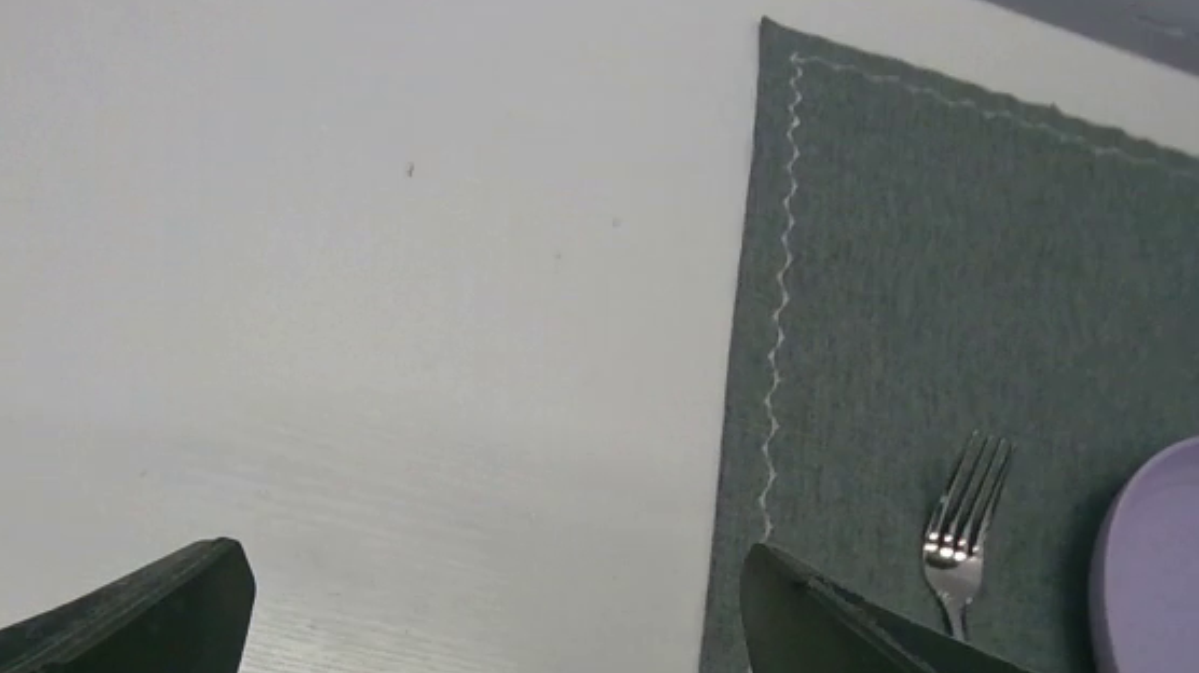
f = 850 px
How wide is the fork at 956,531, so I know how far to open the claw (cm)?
The width across the fork at 956,531 works out to 2.5 cm.

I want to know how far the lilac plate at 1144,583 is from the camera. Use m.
In camera coordinates, the lilac plate at 1144,583 has a depth of 0.352 m.

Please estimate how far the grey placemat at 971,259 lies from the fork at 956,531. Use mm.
The actual distance between the grey placemat at 971,259 and the fork at 956,531 is close to 151 mm.

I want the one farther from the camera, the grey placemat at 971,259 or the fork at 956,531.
For the grey placemat at 971,259 versus the fork at 956,531, the deeper object is the grey placemat.

